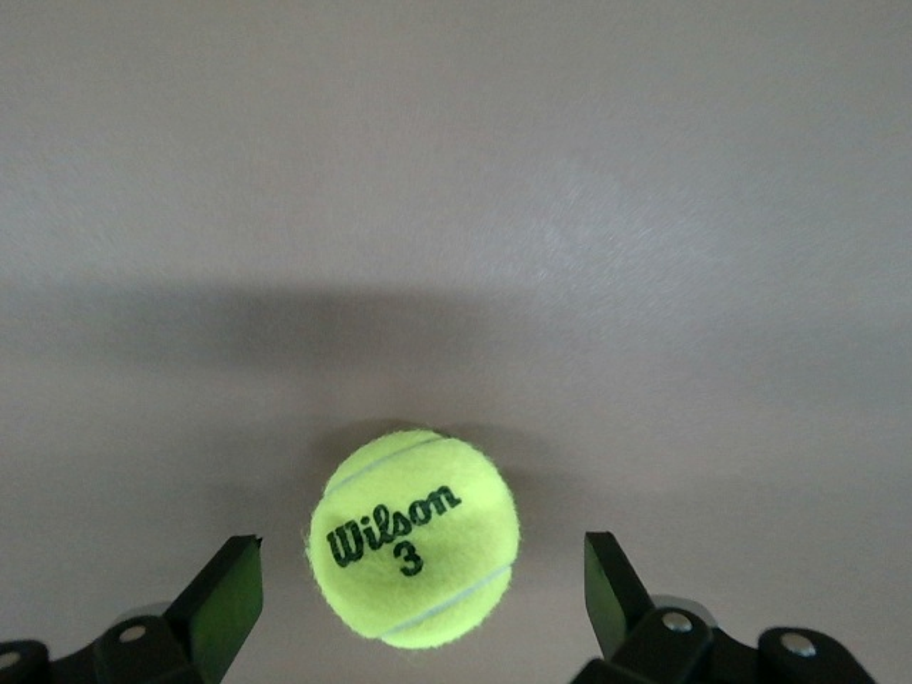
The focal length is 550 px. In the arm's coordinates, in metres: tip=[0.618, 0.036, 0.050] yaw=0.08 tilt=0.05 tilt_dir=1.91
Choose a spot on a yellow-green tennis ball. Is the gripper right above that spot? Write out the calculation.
Yellow-green tennis ball: at (413, 545)
Going straight down, the gripper lands at: (422, 545)
Gap right in the image ≈ -0.002 m
Gap up in the image ≈ 0.002 m
Image right, in the arm's axes = (cos(yaw), sin(yaw)) = (cos(0.08), sin(0.08)) = (0.997, 0.080)
Image up, in the arm's axes = (-sin(yaw), cos(yaw)) = (-0.080, 0.997)
Move = gap right × image right + gap up × image up = -0.002 × (0.997, 0.080) + 0.002 × (-0.080, 0.997) = (-0.002, 0.002) m
New position = tip + move = (0.618, 0.036) + (-0.002, 0.002) = (0.616, 0.038) m
Length of the move = √((-0.002)² + 0.002²) = 0.003 m
Lined up (within 0.02 m)? 0.003 < 0.02, so yes
